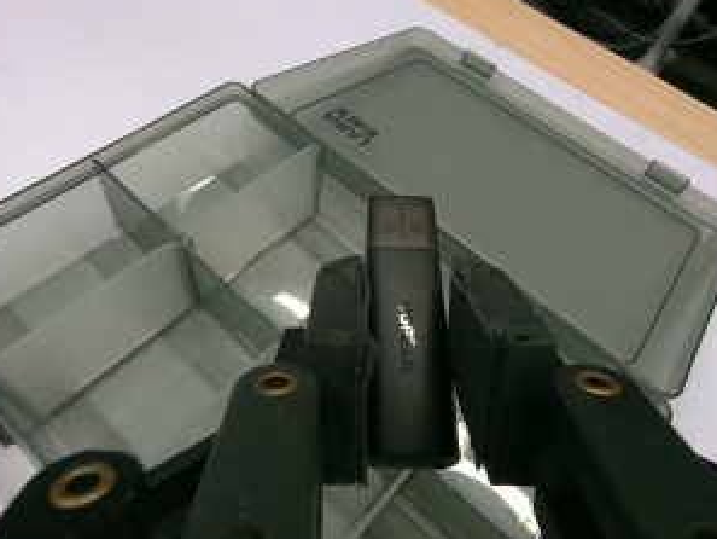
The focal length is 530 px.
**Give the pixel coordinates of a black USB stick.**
<406, 327>

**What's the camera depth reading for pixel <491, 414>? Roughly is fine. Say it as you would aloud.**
seventy-four millimetres

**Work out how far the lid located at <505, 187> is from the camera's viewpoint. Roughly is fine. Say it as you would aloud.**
two hundred forty-eight millimetres

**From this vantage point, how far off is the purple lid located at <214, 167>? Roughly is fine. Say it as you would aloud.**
not visible

